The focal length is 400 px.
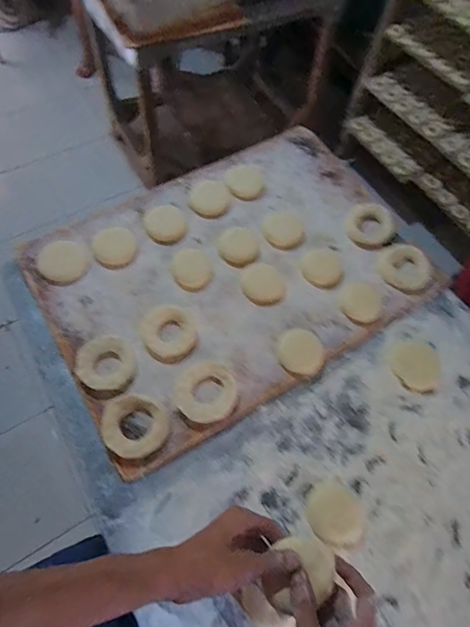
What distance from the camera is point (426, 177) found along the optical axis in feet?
5.58

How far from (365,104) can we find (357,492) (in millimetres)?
1862

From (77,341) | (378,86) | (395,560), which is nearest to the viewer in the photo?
(395,560)

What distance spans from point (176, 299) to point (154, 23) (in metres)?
1.17

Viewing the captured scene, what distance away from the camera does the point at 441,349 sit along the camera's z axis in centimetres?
62.0

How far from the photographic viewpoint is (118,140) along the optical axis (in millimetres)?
2220

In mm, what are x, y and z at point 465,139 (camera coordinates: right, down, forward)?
(885, -668, 1544)

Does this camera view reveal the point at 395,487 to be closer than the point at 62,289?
Yes

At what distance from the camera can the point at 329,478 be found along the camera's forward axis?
1.734 ft

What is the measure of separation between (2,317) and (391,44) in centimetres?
194.5

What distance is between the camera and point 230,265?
655 millimetres

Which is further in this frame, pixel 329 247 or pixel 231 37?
pixel 231 37

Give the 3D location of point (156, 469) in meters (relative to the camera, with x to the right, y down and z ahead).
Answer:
(-0.102, 0.202, 0.523)

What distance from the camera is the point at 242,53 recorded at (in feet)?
6.99

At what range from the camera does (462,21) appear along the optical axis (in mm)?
1396

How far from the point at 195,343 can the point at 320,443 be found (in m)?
0.23

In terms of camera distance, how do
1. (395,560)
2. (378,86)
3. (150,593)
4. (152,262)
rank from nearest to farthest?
(150,593), (395,560), (152,262), (378,86)

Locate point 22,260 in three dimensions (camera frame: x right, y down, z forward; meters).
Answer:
(-0.349, -0.087, 0.657)

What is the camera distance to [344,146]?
2037 mm

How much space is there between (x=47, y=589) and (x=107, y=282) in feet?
1.34

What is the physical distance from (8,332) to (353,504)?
4.871ft

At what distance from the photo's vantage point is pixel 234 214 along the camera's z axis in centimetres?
71.7
